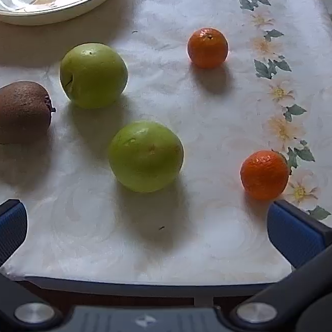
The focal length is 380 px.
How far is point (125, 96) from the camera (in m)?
0.327
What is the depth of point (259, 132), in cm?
30.6
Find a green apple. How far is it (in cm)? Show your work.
Position in the image: (145, 155)
Edge pixels: (119, 130), (171, 183)
Span in pixels = sqrt((171 - 119)^2 + (183 - 130)^2) = 74 px
Physical span: about 5.1 cm
Distance from the camera = focal length * physical span / span in pixels = 380 * 5.1 / 74 = 26.2 cm
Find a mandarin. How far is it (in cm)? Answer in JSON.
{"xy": [263, 173], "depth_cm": 25.5}
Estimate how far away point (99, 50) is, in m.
0.295
